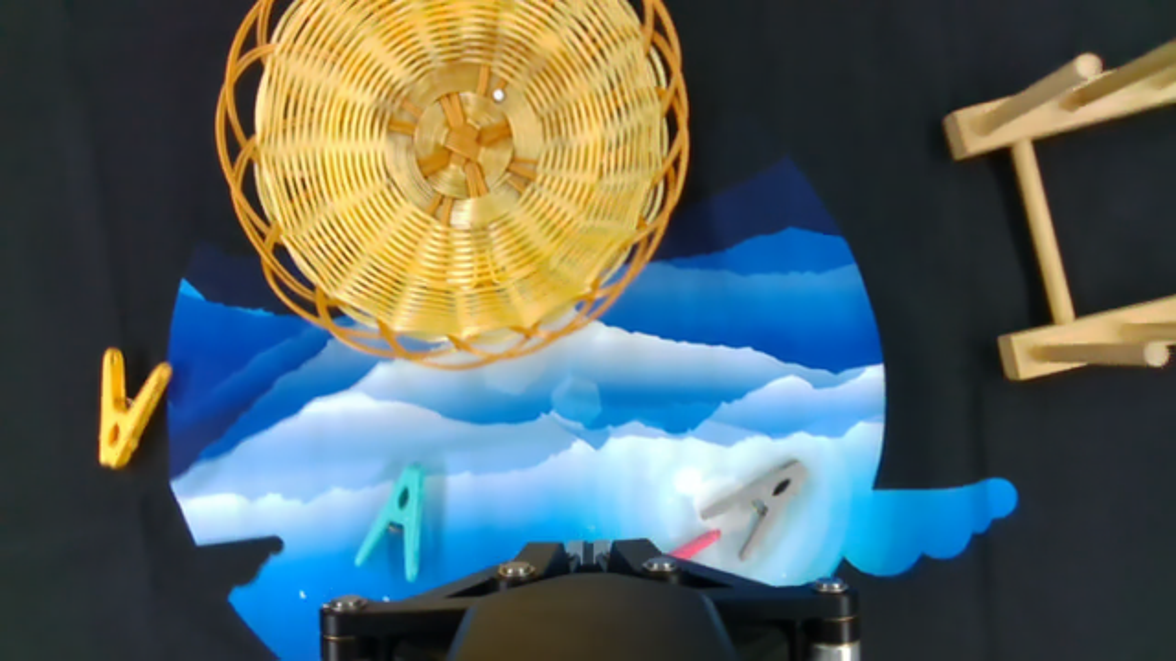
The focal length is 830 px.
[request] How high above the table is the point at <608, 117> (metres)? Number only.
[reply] 0.015
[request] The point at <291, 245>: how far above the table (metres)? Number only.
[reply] 0.029
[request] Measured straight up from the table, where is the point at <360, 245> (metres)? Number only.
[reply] 0.015
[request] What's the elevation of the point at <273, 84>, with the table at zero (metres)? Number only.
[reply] 0.027
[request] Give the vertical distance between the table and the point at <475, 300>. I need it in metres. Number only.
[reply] 0.016
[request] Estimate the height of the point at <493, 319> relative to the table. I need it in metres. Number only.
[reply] 0.024
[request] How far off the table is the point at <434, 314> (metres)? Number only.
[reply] 0.022
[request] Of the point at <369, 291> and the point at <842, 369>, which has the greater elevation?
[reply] point at <369, 291>
